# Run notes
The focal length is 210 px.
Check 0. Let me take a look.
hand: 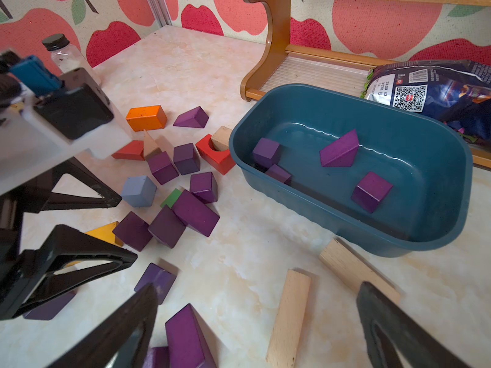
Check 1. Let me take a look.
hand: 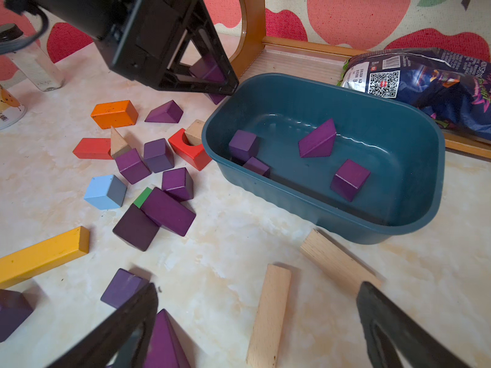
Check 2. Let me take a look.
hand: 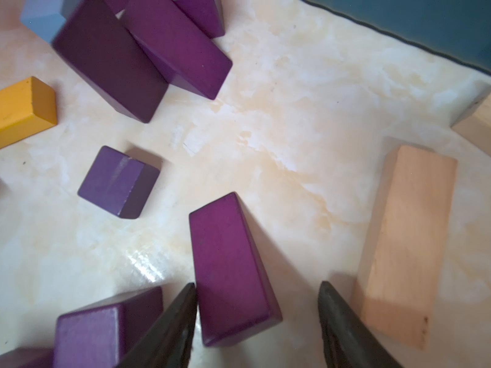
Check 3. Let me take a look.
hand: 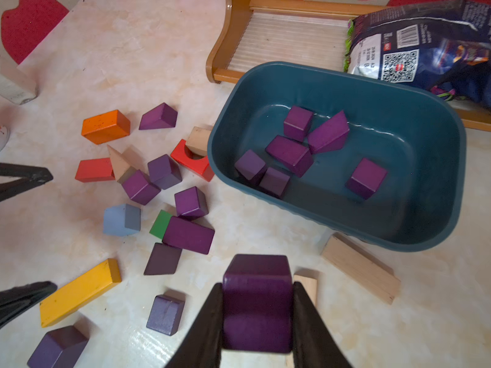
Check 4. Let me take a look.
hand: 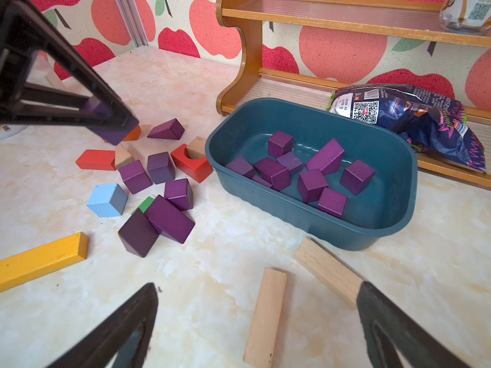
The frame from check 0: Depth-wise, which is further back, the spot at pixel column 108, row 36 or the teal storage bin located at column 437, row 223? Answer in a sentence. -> Looking at the spot at pixel column 108, row 36 and the teal storage bin located at column 437, row 223, the one further back is the spot at pixel column 108, row 36.
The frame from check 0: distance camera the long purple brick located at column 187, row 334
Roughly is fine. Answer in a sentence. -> The distance from the camera to the long purple brick located at column 187, row 334 is 0.20 metres.
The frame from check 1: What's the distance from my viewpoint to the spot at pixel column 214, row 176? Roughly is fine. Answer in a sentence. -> The depth of the spot at pixel column 214, row 176 is 0.29 metres.
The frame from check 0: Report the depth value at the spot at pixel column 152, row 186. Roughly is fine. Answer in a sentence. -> From where the picture was taken, the spot at pixel column 152, row 186 is about 0.31 metres away.
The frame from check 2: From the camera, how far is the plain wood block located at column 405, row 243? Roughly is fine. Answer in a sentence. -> From the lens, the plain wood block located at column 405, row 243 is about 0.08 metres away.
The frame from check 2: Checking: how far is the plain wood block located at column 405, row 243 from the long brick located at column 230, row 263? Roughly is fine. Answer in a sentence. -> The plain wood block located at column 405, row 243 and the long brick located at column 230, row 263 sit about 0.07 metres from each other.
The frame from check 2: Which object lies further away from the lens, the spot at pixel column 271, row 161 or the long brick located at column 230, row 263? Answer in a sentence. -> Between the spot at pixel column 271, row 161 and the long brick located at column 230, row 263, the object deeper in the scene is the spot at pixel column 271, row 161.
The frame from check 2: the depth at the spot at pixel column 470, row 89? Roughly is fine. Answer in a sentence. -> The z-distance from the camera to the spot at pixel column 470, row 89 is 0.10 metres.
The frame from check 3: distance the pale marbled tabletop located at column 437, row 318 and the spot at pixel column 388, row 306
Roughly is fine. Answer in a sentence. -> distance from the pale marbled tabletop located at column 437, row 318 to the spot at pixel column 388, row 306 is roughly 0.04 metres
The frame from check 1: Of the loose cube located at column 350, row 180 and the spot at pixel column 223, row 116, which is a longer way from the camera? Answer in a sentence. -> From the camera's viewpoint, the farther of the loose cube located at column 350, row 180 and the spot at pixel column 223, row 116 is the spot at pixel column 223, row 116.
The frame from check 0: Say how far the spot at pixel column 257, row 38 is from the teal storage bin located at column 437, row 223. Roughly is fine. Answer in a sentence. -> The teal storage bin located at column 437, row 223 lies at a distance from the spot at pixel column 257, row 38 of about 0.55 metres.
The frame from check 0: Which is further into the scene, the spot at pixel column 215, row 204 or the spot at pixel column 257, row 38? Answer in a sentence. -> Of the spot at pixel column 215, row 204 and the spot at pixel column 257, row 38, the more remote from the camera is the spot at pixel column 257, row 38.
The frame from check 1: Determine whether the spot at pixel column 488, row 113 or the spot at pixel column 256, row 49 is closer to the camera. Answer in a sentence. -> Of the spot at pixel column 488, row 113 and the spot at pixel column 256, row 49, nearest the camera position is the spot at pixel column 488, row 113.
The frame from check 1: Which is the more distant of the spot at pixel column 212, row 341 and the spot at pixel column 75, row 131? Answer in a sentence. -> Depth comparison of the spot at pixel column 212, row 341 and the spot at pixel column 75, row 131: the farther is the spot at pixel column 75, row 131.
